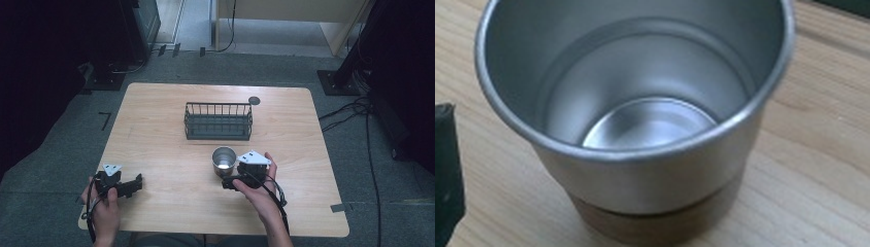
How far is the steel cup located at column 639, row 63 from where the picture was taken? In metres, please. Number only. 0.171
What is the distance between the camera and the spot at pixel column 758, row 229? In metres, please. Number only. 0.167
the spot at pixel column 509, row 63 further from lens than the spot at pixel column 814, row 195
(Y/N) N.
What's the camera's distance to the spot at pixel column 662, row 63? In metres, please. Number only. 0.171
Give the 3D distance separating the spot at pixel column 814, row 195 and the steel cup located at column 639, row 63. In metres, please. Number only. 0.081
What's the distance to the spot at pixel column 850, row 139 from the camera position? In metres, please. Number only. 0.181
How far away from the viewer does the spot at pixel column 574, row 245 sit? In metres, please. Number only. 0.169
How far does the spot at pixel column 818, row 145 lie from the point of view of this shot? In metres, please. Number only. 0.181
